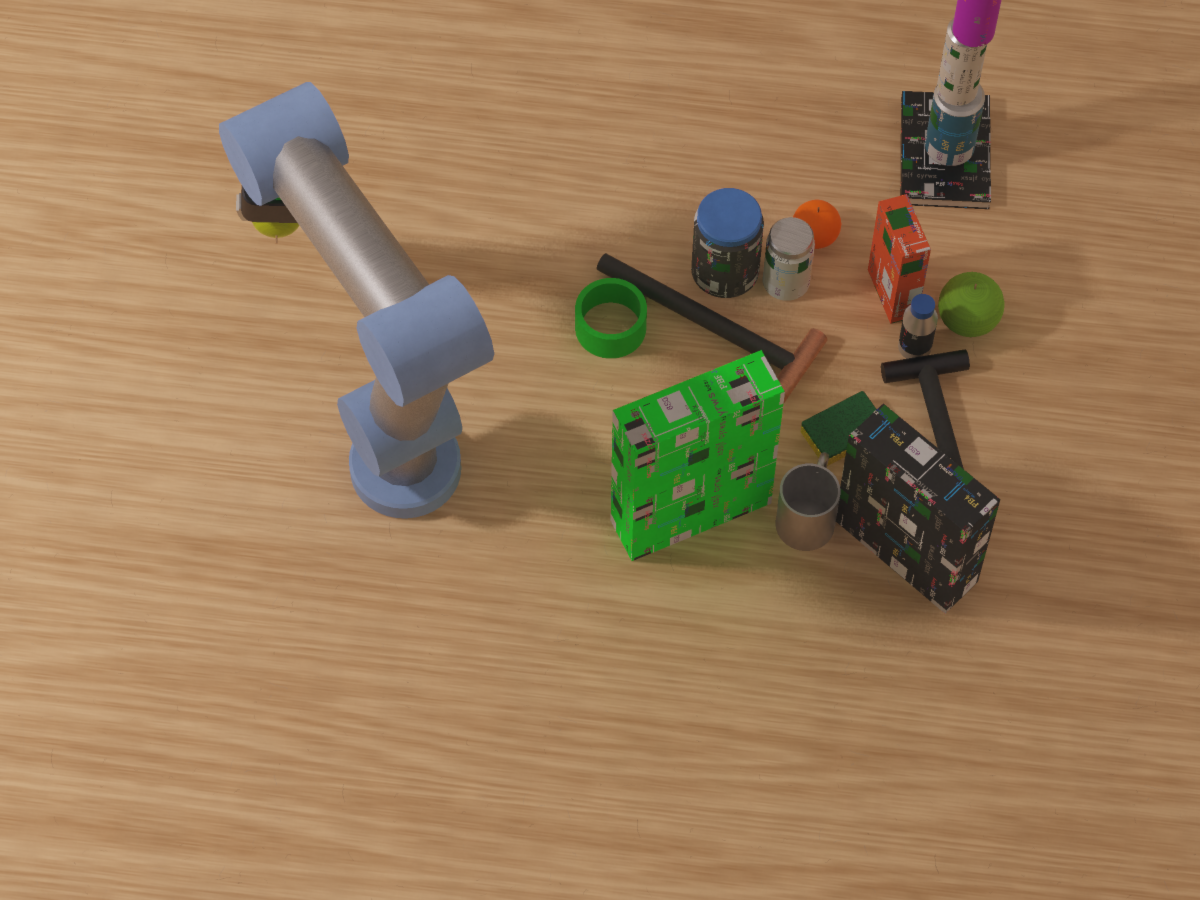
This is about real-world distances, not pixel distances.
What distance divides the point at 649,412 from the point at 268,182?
51.3 centimetres

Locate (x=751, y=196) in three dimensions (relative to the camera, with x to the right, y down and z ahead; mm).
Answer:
(192, -322, 3706)

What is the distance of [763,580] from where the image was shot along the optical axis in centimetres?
360.2

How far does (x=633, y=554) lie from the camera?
11.804 feet

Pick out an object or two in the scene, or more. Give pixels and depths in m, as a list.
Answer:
- jar (788, 259): 3.707 m
- book (935, 176): 3.865 m

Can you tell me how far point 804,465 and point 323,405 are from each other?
2.044ft

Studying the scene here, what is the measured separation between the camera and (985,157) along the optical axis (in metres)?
3.880

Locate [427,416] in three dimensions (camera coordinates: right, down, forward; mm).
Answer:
(-202, -39, 3418)

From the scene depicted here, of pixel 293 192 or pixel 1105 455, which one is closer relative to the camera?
pixel 293 192

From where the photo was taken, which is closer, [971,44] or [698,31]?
[971,44]

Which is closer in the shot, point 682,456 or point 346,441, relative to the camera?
point 682,456

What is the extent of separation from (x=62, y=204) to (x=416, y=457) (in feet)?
2.158

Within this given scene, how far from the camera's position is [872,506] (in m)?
3.530

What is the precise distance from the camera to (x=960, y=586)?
11.633 ft

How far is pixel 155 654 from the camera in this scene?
3.551 metres

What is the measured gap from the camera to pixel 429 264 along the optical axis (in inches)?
150.28

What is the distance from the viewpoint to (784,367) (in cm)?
372.2

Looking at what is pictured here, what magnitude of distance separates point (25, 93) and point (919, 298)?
4.075 feet
